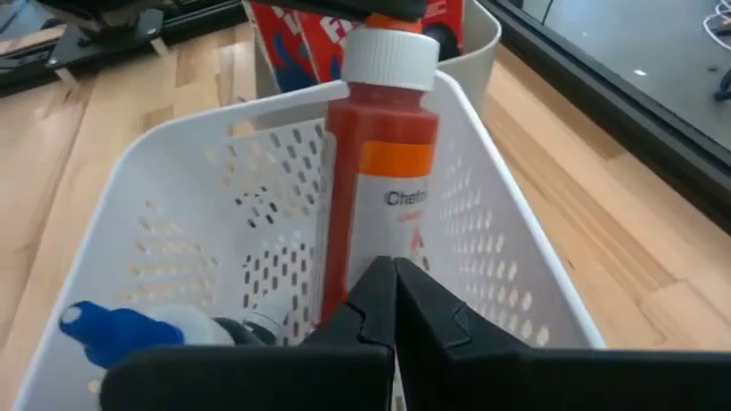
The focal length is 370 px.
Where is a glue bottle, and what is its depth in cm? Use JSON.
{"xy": [379, 123], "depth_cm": 10.0}
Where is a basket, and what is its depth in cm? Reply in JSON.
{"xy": [199, 240], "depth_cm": 18.4}
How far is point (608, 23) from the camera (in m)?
1.772
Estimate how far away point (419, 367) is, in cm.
7.0
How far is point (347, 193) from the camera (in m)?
0.109
